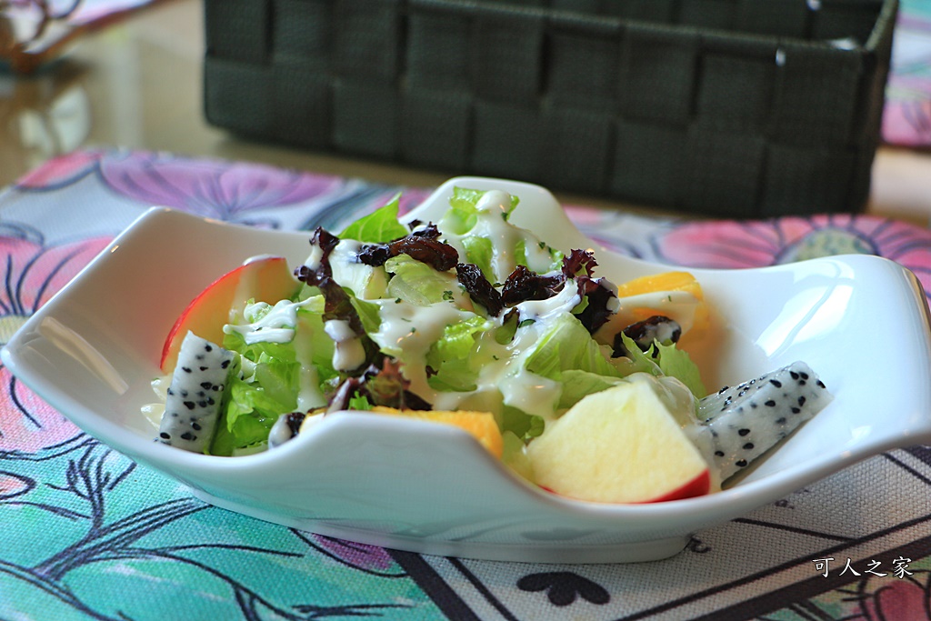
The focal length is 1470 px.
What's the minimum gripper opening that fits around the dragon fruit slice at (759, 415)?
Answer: 2.1 cm
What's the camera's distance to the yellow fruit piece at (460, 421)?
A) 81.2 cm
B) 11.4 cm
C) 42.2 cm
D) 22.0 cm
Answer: C
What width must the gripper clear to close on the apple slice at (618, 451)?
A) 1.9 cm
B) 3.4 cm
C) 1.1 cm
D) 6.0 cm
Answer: B
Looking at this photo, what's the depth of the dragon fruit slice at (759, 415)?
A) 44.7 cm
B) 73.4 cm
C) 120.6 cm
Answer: A
